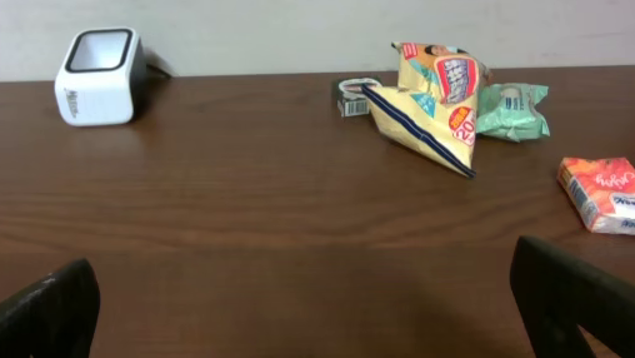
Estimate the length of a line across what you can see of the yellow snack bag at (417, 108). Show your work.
Real size ≈ 10.3 cm
Edges: (369, 105), (475, 112)
Size in pixels = √((475 - 369)² + (112 - 105)²) = 106 px
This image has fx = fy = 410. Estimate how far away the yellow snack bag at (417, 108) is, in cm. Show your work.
Distance = focal length × real size / size in pixels = 410 × 10.3 / 106 = 39.8 cm
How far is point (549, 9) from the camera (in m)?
0.563
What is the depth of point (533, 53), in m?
0.596
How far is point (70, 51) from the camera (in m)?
0.503
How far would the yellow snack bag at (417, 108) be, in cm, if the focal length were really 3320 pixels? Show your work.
Distance = focal length × real size / size in pixels = 3320 × 10.3 / 106 = 322.6 cm
